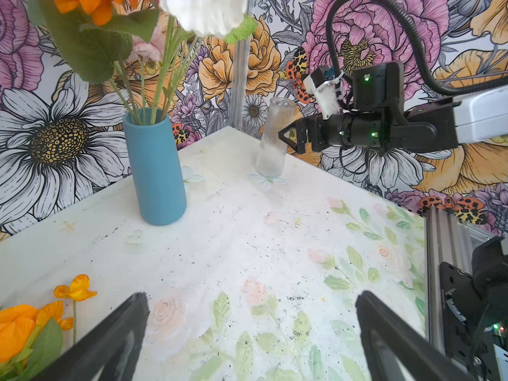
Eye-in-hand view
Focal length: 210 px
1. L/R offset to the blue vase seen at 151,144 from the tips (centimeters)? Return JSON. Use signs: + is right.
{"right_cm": -16.3}
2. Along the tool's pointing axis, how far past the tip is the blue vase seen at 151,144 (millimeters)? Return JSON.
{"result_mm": 283}
